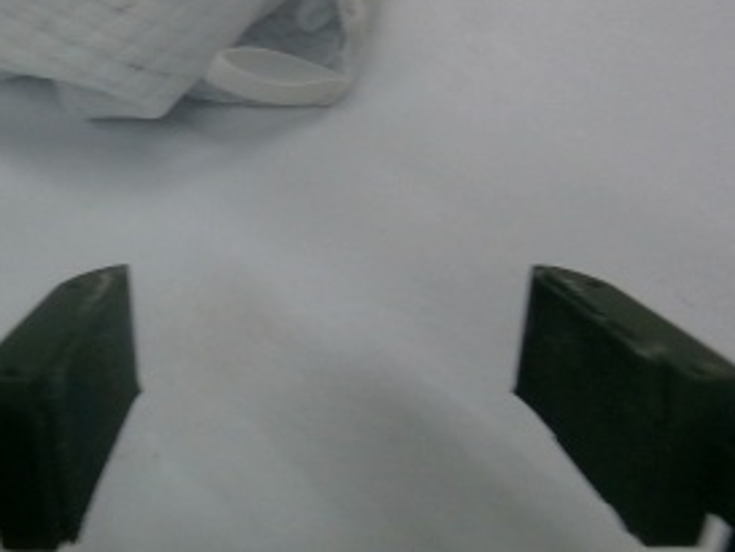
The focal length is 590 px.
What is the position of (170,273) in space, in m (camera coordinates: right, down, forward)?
(-0.052, -0.001, 0.151)

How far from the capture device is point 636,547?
126 mm

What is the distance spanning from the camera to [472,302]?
153 mm

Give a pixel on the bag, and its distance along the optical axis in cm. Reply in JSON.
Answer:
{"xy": [63, 22], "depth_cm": 14.6}

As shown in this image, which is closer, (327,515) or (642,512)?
(642,512)

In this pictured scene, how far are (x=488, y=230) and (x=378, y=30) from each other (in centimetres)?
8.7

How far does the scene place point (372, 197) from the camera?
6.61 inches

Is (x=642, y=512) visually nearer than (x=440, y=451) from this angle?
Yes

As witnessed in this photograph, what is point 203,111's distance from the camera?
18.1 cm

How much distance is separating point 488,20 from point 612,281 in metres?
0.105

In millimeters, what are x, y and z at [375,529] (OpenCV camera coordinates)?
(1, 53, 123)

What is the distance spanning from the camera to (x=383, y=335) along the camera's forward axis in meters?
0.146

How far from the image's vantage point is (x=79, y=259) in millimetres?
151

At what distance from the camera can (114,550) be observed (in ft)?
0.381

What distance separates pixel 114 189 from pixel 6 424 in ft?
0.386

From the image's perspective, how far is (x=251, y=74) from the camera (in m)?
0.174

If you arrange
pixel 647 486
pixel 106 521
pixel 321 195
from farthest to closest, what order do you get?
pixel 321 195 > pixel 106 521 > pixel 647 486

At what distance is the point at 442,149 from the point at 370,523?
0.353 feet
